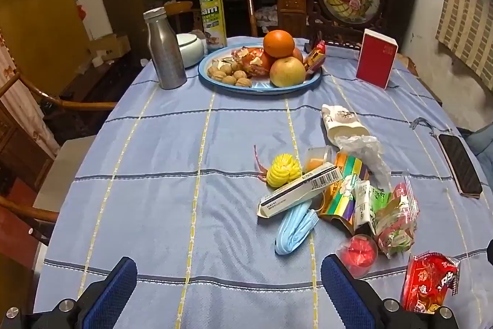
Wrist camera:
Which way should someone move the red box located at [377, 58] so it appears centred left-to-right in the photo, with the camera unchanged?
A. right
B. left
B
Is the white barcode box located at [302, 189] supposed to come closer to the camera or go farther from the camera to get to the fruit plate located at [262, 89]?
A. farther
B. closer
A
Which way across the photo must the metal bottle be dragged so that it reaches the white barcode box located at [302, 189]? Pick right or left.
A. left
B. right
B
To drag the fruit plate located at [262, 89] across to the red jelly cup located at [358, 253], does it go up or down in the image?
A. up
B. down
B
